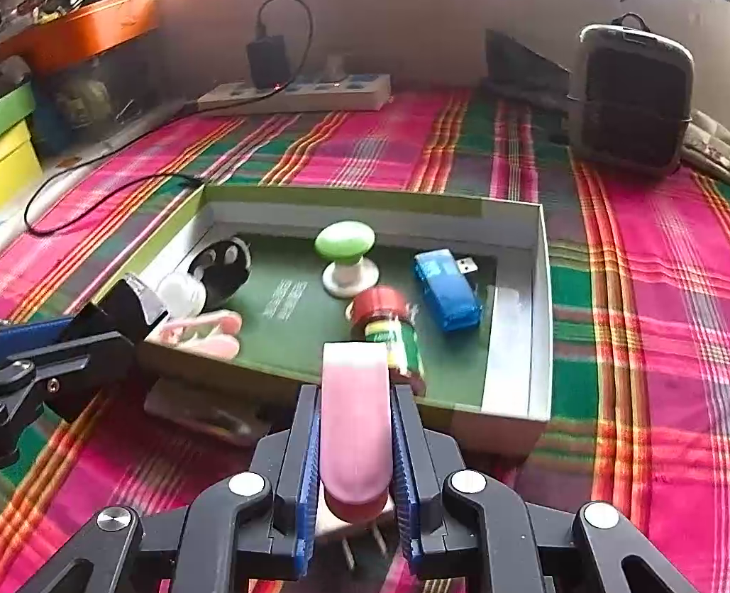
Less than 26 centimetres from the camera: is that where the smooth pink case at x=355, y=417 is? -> yes
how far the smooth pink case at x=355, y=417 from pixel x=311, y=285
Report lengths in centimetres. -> 16.6 centimetres
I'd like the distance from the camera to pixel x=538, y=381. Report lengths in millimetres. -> 182 millimetres
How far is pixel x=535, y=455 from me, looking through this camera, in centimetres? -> 17.5 centimetres
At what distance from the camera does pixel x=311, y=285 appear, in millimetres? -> 264 millimetres
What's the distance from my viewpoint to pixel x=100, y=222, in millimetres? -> 359 millimetres
